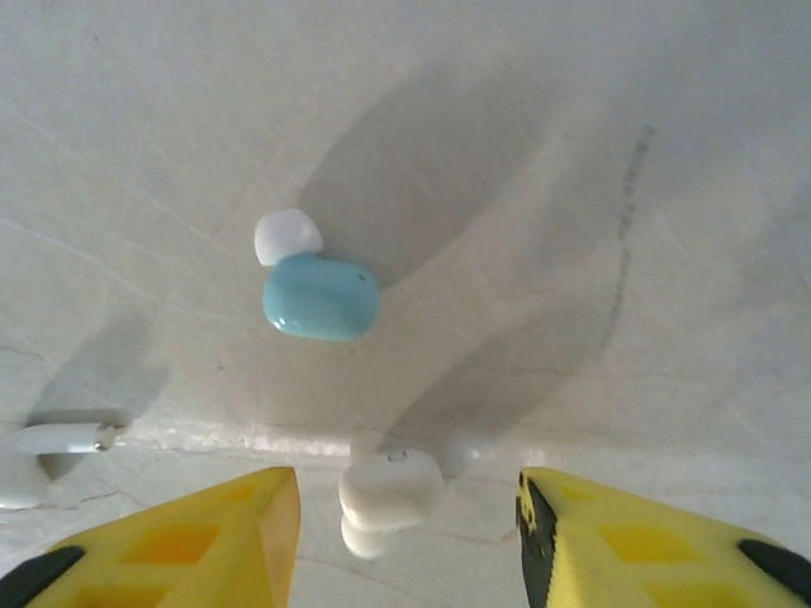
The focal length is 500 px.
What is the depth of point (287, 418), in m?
0.11
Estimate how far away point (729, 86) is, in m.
0.09
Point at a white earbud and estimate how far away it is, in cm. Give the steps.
Pixel: (285, 233)
Edge pixels: (254, 244), (315, 226)
Size in the image = sqrt((315 - 254)^2 + (244 - 226)^2) = 64 px
Physical size ≈ 1.2 cm
Distance = focal length * physical size / size in the image = 500 * 1.2 / 64 = 9.4 cm
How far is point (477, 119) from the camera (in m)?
0.09
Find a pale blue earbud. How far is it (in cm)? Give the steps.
Pixel: (317, 298)
Edge pixels: (254, 238), (362, 335)
Size in the image = sqrt((362 - 254)^2 + (335 - 238)^2) = 145 px
Physical size ≈ 2.7 cm
Distance = focal length * physical size / size in the image = 500 * 2.7 / 145 = 9.3 cm
